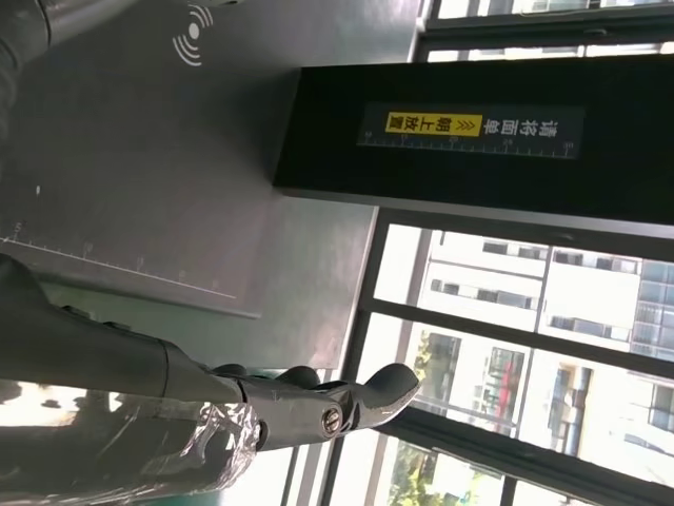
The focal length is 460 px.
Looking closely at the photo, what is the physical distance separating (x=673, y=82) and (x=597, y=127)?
0.195 ft

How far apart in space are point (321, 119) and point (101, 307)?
28.8 centimetres

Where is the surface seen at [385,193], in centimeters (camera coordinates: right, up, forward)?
(4.7, 5.7, 44.3)

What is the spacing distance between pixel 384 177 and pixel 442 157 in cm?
5.6

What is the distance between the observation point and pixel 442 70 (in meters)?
0.45

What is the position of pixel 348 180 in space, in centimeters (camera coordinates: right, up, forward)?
(1.1, 7.3, 46.0)

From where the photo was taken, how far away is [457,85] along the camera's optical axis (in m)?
0.44

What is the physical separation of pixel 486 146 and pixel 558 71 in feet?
0.28

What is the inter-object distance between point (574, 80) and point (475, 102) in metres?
0.08

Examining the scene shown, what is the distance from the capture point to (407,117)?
45.0cm

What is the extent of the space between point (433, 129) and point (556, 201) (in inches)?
5.05

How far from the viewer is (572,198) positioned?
1.251 ft

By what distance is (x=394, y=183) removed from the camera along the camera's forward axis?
1.447ft

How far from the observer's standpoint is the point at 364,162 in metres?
0.46

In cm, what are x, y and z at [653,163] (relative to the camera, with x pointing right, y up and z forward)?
(24.3, 6.8, 36.5)

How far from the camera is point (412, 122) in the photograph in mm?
447

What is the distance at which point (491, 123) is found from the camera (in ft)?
1.37

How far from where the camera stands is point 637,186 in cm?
36.6
